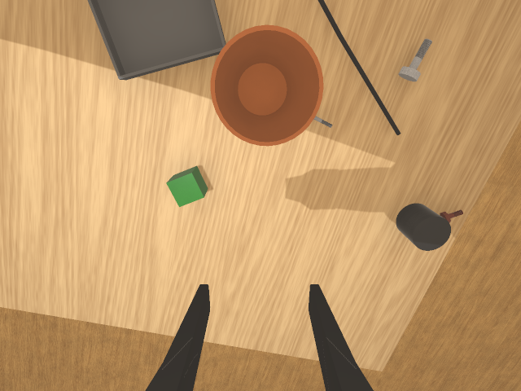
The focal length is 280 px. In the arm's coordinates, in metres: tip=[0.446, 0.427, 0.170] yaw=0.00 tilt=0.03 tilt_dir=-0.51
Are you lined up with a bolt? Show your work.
Bolt: at (322, 121)
Spot straight below the gripper: (255, 184)
Error right in the picture ≈ 0.073 m
Error up in the picture ≈ 0.072 m
Picture right, in the arm's axes = (cos(yaw), sin(yaw)) = (cos(0.00), sin(0.00)) = (1.000, 0.000)
Picture up, in the arm's axes = (-sin(yaw), cos(yaw)) = (0.000, 1.000)
Move = error right × picture right + error up × picture up = 0.073 × (1.000, 0.000) + 0.072 × (0.000, 1.000) = (0.073, 0.072) m
New position = tip + move = (0.446, 0.427) + (0.073, 0.072) = (0.519, 0.499) m
Distance to move = √(0.073² + 0.072²) = 0.103 m
Lined up (within 0.02 m)? 0.103 ≥ 0.02, so no
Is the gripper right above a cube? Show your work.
Cube: at (187, 186)
Spot straight below the gripper: (255, 184)
Error right in the picture ≈ -0.071 m
Error up in the picture ≈ 0.008 m
Picture right, in the arm's axes = (cos(yaw), sin(yaw)) = (cos(0.00), sin(0.00)) = (1.000, 0.000)
Picture up, in the arm's axes = (-sin(yaw), cos(yaw)) = (0.000, 1.000)
Move = error right × picture right + error up × picture up = -0.071 × (1.000, 0.000) + 0.008 × (0.000, 1.000) = (-0.071, 0.008) m
New position = tip + move = (0.446, 0.427) + (-0.071, 0.008) = (0.375, 0.435) m
Distance to move = √((-0.071)² + 0.008²) = 0.071 m
Lined up (within 0.02 m)? 0.071 ≥ 0.02, so no
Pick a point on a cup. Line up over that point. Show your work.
Cup: at (267, 85)
Spot straight below the gripper: (255, 184)
Error right in the picture ≈ 0.013 m
Error up in the picture ≈ 0.109 m
Picture right, in the arm's axes = (cos(yaw), sin(yaw)) = (cos(0.00), sin(0.00)) = (1.000, 0.000)
Picture up, in the arm's axes = (-sin(yaw), cos(yaw)) = (0.000, 1.000)
Move = error right × picture right + error up × picture up = 0.013 × (1.000, 0.000) + 0.109 × (0.000, 1.000) = (0.013, 0.109) m
New position = tip + move = (0.446, 0.427) + (0.013, 0.109) = (0.459, 0.536) m
Distance to move = √(0.013² + 0.109²) = 0.110 m
Lined up to begin with (within 0.02 m)? 0.110 ≥ 0.02, so no
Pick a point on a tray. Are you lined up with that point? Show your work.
Tray: at (157, 33)
Spot straight below the gripper: (255, 184)
Error right in the picture ≈ -0.093 m
Error up in the picture ≈ 0.154 m
Picture right, in the arm's axes = (cos(yaw), sin(yaw)) = (cos(0.00), sin(0.00)) = (1.000, 0.000)
Picture up, in the arm's axes = (-sin(yaw), cos(yaw)) = (0.000, 1.000)
Move = error right × picture right + error up × picture up = -0.093 × (1.000, 0.000) + 0.154 × (0.000, 1.000) = (-0.093, 0.154) m
New position = tip + move = (0.446, 0.427) + (-0.093, 0.154) = (0.353, 0.581) m
Distance to move = √((-0.093)² + 0.154²) = 0.180 m
Lined up (within 0.02 m)? 0.180 ≥ 0.02, so no
